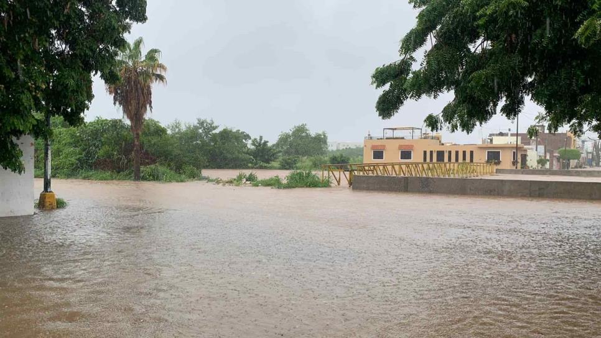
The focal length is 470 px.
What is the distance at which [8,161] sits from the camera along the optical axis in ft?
32.9

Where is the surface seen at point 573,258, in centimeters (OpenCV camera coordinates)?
(481, 158, 834)

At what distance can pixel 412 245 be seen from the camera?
368 inches

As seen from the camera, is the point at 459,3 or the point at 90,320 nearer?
the point at 90,320

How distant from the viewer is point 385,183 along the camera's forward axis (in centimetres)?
2370

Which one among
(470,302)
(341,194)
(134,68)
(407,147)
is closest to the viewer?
(470,302)

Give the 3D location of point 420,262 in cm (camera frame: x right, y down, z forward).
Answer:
(199, 156, 787)

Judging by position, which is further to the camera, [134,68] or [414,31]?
[134,68]

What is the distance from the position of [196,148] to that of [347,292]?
4962 cm

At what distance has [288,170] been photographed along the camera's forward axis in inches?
2324

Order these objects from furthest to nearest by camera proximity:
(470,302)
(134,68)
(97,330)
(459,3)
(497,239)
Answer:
(134,68) > (497,239) > (459,3) > (470,302) > (97,330)

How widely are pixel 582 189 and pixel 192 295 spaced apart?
18914 millimetres

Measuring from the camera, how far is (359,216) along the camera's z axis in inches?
547

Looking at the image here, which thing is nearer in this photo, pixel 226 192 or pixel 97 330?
pixel 97 330

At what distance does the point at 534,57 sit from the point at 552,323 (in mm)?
3358

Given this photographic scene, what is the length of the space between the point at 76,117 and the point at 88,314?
7.37 metres

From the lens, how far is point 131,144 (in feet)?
109

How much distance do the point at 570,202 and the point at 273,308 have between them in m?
17.0

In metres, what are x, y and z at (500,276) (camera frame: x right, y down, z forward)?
(2.95, 1.58, 6.98)

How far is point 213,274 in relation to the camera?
6.88 meters

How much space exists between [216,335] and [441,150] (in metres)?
57.2

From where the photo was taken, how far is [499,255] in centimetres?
853

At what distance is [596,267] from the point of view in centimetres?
768
